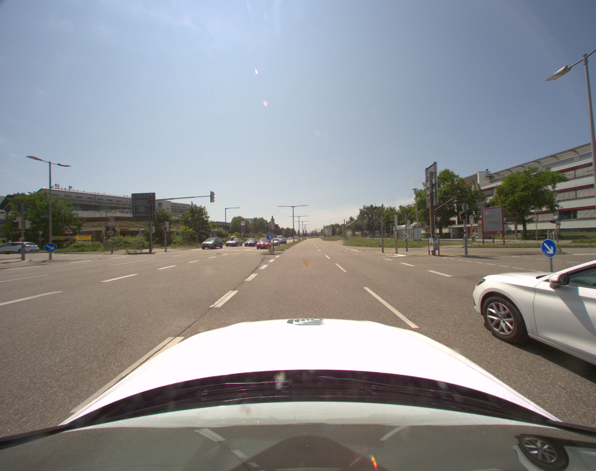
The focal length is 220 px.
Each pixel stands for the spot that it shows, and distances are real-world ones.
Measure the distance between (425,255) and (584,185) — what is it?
3954 cm

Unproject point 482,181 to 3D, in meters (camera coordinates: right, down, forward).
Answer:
(43.35, -12.49, 53.66)

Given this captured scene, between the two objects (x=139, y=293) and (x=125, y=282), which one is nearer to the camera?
(x=139, y=293)

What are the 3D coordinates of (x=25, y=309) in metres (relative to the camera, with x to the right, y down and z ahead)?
(-6.06, 1.63, 4.89)

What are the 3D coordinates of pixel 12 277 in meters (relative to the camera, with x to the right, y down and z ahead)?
(-11.73, 1.75, 9.02)

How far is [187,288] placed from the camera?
6.72 m

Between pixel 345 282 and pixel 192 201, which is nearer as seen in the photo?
pixel 345 282

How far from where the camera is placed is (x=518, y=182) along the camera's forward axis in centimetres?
3276

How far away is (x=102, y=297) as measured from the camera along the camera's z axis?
597cm

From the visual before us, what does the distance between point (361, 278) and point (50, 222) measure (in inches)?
1903

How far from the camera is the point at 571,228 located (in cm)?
3578

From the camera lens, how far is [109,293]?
6.26 meters

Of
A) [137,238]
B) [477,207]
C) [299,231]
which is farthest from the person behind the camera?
[299,231]

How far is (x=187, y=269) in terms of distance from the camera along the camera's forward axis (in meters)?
11.0

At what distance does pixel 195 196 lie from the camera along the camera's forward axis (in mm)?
24244

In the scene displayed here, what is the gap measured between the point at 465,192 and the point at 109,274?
5998cm

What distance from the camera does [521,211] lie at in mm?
32834

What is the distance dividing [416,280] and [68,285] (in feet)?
38.3

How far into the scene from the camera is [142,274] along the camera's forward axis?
9.63 metres

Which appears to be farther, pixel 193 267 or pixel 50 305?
pixel 193 267

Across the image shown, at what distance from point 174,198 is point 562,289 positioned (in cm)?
2805

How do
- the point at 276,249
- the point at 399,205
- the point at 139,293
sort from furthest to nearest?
the point at 399,205
the point at 276,249
the point at 139,293

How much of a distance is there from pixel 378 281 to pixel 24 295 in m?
10.2
